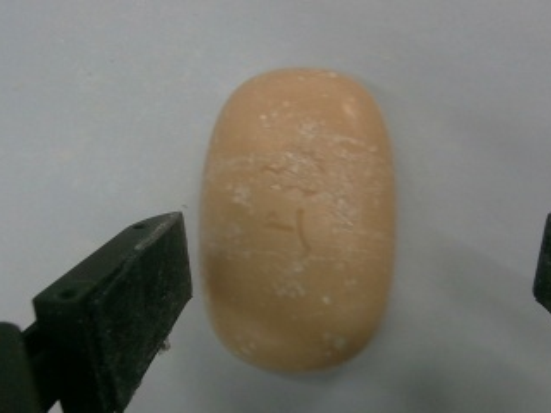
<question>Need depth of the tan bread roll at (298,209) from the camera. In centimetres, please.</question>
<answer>The tan bread roll at (298,209) sits about 10.4 centimetres away.</answer>
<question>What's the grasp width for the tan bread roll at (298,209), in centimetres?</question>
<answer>Best guess: 5.4 centimetres.</answer>
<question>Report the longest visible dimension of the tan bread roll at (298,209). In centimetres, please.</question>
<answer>Roughly 9.0 centimetres.</answer>
